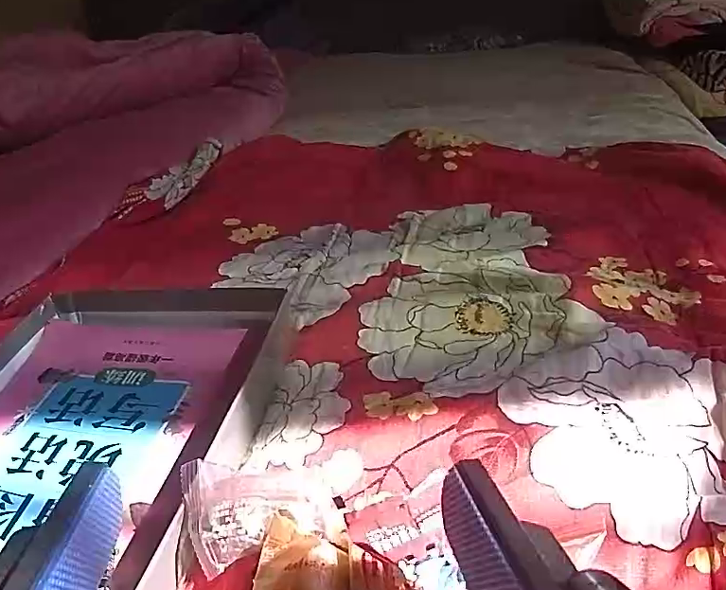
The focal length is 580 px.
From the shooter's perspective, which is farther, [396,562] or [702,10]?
[702,10]

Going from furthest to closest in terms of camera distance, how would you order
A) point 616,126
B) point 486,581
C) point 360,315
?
point 616,126
point 360,315
point 486,581

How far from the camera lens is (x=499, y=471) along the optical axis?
0.857 ft

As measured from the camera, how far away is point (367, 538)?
0.176 metres

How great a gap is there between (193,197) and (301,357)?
0.353 meters

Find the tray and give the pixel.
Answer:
(254, 345)

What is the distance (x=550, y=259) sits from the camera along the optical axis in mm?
441

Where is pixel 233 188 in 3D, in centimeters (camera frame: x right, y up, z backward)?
(-15.2, 12.6, -66.8)

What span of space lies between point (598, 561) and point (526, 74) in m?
1.218

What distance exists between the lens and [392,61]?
162.7 centimetres

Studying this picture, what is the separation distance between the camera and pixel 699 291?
377 millimetres

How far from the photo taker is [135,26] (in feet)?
7.077

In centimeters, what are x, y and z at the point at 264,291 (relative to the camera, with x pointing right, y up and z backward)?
(-6.9, 0.3, -40.6)

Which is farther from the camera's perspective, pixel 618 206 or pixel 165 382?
pixel 618 206

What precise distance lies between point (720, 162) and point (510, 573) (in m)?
0.647

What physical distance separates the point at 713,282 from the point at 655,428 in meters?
0.181

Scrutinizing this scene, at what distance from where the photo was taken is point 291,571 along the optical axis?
0.672ft

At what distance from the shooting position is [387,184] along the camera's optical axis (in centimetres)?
65.4
